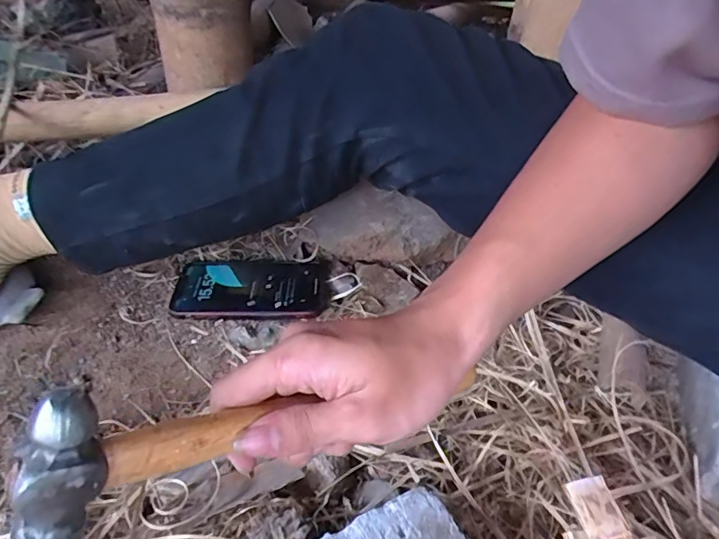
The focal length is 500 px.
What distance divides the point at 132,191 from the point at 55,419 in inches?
11.90

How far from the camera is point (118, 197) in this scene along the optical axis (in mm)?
439

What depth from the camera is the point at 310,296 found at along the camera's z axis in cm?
53.1

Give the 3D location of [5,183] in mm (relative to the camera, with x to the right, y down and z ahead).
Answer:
(-319, -77, 451)

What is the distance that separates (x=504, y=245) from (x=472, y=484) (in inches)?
8.44

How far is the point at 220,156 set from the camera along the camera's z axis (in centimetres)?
43.4

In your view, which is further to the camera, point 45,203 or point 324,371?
point 45,203

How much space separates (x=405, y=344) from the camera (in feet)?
0.81

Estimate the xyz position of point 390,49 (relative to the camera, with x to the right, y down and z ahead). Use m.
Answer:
(0.024, -0.173, 0.394)

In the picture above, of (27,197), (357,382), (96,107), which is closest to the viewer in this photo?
(357,382)

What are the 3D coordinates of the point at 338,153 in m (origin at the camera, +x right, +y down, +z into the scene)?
(-0.017, -0.092, 0.399)

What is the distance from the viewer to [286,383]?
23.3 cm

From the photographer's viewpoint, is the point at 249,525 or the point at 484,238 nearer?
the point at 484,238

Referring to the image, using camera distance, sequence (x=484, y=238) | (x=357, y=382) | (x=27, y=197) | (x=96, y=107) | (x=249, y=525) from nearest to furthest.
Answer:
(x=357, y=382) < (x=484, y=238) < (x=249, y=525) < (x=27, y=197) < (x=96, y=107)

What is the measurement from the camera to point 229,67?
586 millimetres

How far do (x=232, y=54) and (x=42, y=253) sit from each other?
0.29 meters

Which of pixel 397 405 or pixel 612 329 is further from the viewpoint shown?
pixel 612 329

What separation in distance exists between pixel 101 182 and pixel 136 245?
0.06 metres

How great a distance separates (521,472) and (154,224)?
1.218ft

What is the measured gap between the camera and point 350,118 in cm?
38.8

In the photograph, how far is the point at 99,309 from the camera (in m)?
0.51

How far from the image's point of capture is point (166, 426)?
0.684 ft

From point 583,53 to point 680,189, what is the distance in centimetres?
10.4
